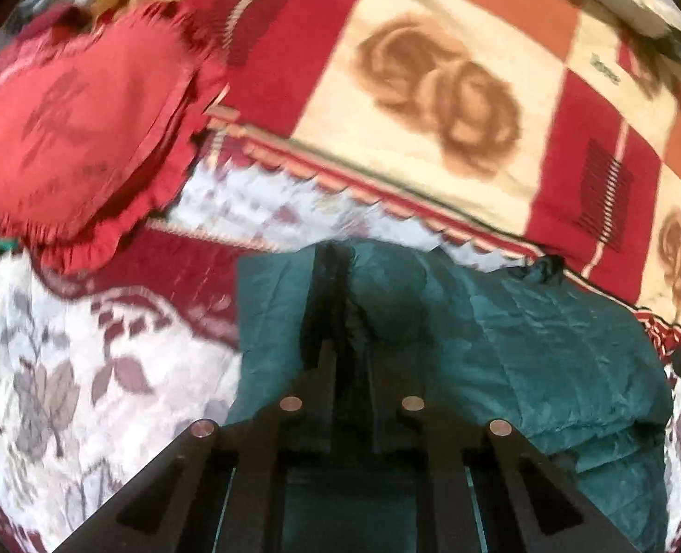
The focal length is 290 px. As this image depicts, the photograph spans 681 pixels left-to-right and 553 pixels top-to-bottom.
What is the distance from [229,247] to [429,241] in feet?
0.734

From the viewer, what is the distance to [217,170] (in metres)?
0.294

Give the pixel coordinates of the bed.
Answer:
(50,372)

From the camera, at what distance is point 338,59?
0.816ft

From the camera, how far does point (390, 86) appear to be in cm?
25.6

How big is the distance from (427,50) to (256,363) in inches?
13.59

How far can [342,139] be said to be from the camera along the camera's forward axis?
27.3 cm

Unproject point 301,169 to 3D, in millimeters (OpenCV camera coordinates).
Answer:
(-41, -112, 284)

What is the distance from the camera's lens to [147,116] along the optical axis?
23.6 centimetres

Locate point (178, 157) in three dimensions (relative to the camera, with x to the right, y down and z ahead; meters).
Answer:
(-0.192, -0.142, 0.279)

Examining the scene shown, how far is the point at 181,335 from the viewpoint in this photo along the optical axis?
22.4cm

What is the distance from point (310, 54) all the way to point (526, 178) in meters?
0.277

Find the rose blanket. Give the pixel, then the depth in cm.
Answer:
[444,99], 25.3 cm

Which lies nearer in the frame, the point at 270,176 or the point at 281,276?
the point at 281,276

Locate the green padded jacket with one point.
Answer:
[514,349]

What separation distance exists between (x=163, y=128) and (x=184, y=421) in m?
0.302

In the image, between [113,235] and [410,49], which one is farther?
[113,235]

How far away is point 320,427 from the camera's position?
0.228 feet

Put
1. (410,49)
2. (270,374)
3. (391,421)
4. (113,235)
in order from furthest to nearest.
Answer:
(113,235) → (410,49) → (270,374) → (391,421)

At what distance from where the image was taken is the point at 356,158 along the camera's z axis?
27.7cm
